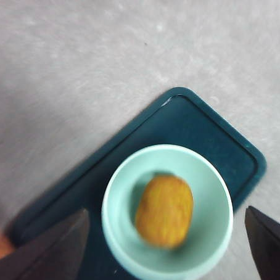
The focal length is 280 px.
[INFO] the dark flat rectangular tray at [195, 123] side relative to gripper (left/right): Right.
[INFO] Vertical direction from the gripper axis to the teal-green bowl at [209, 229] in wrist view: Down.
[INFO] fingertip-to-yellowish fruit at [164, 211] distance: 15 centimeters.
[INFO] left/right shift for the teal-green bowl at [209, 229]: 4 centimeters right.
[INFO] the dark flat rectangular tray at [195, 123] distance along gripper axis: 25 centimeters.
